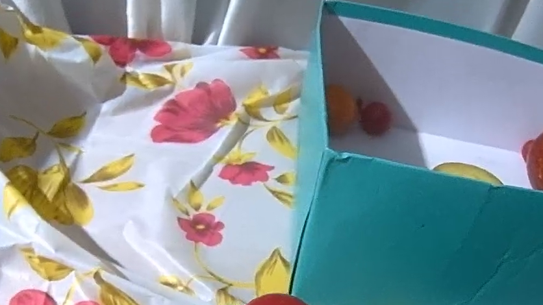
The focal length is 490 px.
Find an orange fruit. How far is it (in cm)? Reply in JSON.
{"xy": [340, 104], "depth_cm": 38.4}
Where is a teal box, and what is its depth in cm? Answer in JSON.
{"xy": [482, 256], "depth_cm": 23.3}
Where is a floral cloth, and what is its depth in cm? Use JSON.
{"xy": [14, 191], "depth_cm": 26.2}
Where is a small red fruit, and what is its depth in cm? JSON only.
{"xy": [376, 117], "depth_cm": 40.3}
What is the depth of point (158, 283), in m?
0.272
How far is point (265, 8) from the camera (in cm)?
46.2
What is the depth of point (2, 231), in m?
0.258
